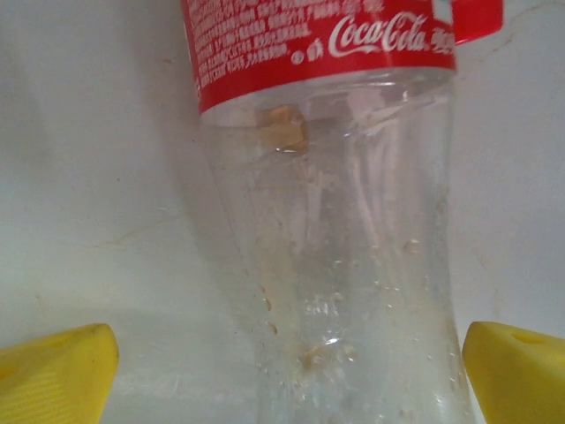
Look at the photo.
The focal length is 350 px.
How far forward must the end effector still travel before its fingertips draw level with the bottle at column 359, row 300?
The bottle at column 359, row 300: 2.8cm.
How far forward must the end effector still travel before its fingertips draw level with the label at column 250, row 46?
The label at column 250, row 46: 0.8cm.
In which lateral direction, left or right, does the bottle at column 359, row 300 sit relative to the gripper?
Going by the photo, right.
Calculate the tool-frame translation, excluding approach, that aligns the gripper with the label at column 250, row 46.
The gripper should go 0.8cm left and 7.2cm up.
